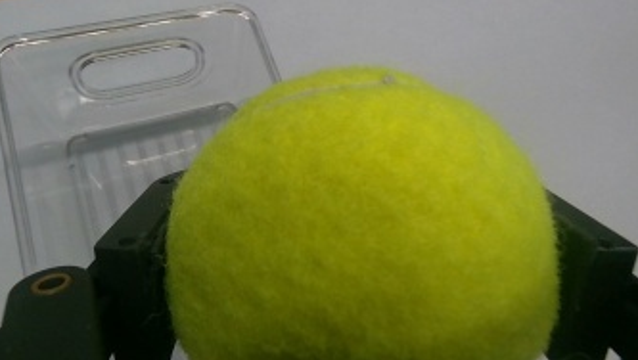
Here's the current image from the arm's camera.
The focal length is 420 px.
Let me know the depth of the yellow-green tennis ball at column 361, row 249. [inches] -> Around 2.2 inches
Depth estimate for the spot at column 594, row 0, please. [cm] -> Around 34.2 centimetres
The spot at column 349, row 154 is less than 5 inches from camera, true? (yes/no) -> Yes
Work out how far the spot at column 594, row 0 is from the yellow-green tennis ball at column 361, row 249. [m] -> Around 0.386 metres
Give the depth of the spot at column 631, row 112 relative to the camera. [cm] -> Around 30.9 centimetres
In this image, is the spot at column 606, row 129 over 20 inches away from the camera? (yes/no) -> No
